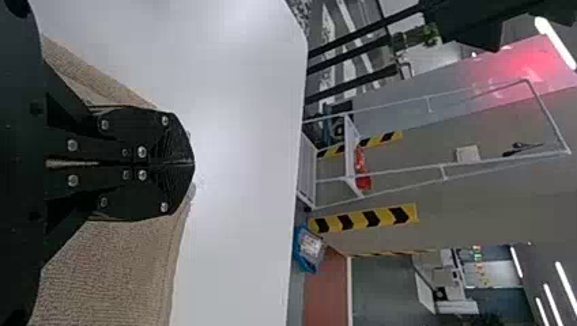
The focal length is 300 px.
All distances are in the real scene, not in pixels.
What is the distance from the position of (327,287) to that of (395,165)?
1.12 meters

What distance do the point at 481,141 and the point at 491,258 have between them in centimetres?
1235.0

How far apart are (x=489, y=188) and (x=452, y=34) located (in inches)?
36.10

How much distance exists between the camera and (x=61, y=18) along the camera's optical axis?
0.741 ft

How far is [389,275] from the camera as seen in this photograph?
13.627 ft

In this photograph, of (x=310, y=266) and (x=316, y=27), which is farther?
(x=316, y=27)

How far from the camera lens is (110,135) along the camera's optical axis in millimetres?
147

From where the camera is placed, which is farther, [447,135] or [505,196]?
[447,135]

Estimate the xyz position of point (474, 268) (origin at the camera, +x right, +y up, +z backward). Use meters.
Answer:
(7.014, -4.131, -11.331)

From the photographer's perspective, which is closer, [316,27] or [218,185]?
[218,185]

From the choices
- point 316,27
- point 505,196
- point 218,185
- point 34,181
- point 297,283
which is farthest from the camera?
point 316,27

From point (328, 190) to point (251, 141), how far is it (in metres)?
1.89

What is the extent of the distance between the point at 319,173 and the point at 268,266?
2.08 m

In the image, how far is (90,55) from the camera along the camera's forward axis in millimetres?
239

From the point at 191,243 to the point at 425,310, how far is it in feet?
22.75

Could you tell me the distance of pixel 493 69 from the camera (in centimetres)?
213.7

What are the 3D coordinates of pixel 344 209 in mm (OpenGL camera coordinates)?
(375, -348, -2132)

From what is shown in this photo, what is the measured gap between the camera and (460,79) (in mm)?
2233

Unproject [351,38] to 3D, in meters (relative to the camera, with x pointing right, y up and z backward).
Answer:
(0.377, 0.791, -1.889)

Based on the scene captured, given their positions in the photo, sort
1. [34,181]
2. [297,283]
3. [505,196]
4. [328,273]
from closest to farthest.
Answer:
[34,181]
[505,196]
[297,283]
[328,273]

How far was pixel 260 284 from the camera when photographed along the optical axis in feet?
1.21

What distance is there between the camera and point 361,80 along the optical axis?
2.04 meters

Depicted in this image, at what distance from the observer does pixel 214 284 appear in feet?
0.99
